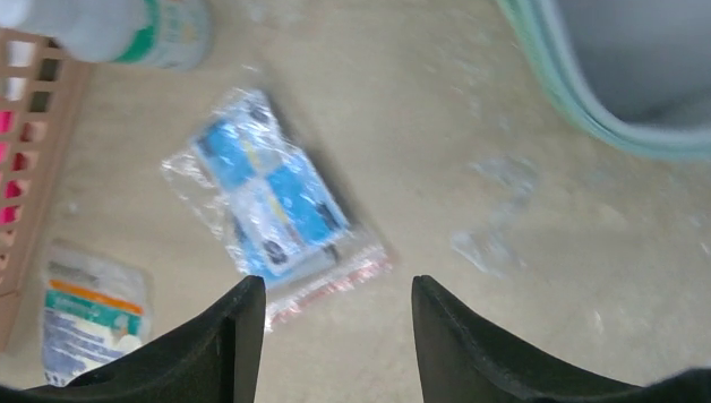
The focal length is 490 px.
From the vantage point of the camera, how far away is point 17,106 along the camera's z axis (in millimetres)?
273

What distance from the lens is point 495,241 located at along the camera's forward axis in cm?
23.9

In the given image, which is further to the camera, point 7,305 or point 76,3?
point 7,305

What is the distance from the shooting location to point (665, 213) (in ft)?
0.702

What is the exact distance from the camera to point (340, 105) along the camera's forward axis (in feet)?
0.836

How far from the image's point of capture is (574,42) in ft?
0.697

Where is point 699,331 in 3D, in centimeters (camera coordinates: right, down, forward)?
(15.2, 5.7, 21.6)

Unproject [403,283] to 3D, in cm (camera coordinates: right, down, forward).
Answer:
(2.5, 4.3, 25.8)

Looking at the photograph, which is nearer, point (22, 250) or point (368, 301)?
point (368, 301)

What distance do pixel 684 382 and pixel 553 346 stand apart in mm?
221

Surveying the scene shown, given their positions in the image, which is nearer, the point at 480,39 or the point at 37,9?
the point at 37,9

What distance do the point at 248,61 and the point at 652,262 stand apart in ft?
0.723

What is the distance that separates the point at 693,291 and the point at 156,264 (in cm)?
29.2

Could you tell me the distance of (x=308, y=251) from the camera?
0.846 ft

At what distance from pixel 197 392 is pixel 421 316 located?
0.222ft

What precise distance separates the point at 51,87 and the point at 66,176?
0.064m

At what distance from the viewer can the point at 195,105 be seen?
28.3cm

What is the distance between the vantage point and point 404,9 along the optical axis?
9.35 inches

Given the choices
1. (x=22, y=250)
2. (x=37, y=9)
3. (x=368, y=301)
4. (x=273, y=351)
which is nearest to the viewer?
(x=37, y=9)

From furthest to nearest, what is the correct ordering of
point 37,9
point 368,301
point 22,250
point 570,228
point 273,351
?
point 22,250 > point 273,351 > point 368,301 > point 570,228 > point 37,9

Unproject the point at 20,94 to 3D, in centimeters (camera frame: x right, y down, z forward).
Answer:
(-18.7, -6.0, 27.1)

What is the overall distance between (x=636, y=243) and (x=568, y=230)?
0.094 feet

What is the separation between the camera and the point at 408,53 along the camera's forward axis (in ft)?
0.787
